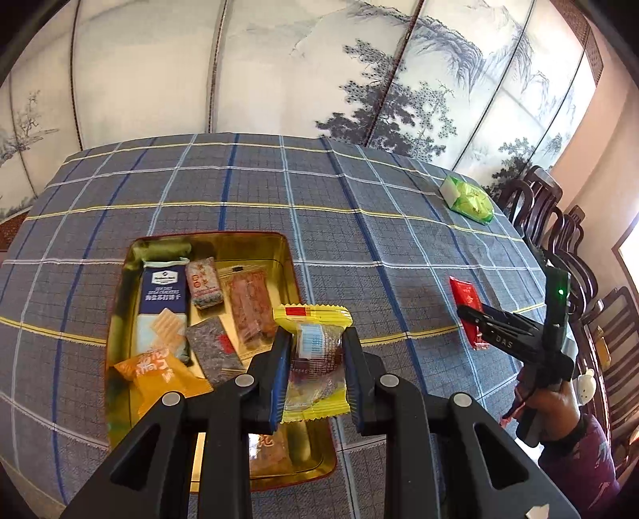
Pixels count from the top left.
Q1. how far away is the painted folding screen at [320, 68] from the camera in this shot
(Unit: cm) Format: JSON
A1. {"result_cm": 50.5}

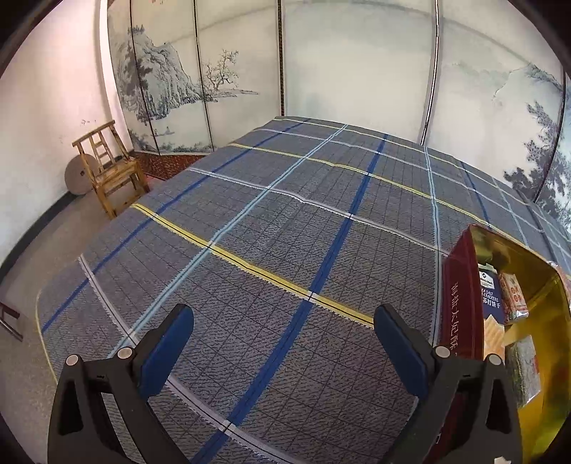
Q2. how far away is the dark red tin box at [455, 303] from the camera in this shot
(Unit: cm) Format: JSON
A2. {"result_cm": 12.4}

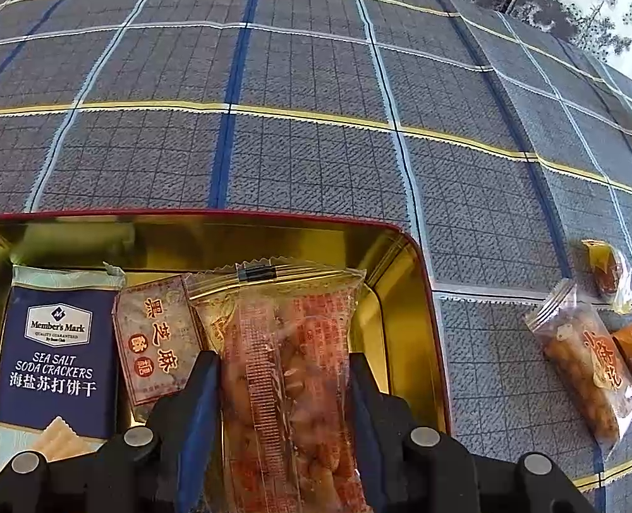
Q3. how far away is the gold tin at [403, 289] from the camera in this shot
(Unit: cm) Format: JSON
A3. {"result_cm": 14.3}

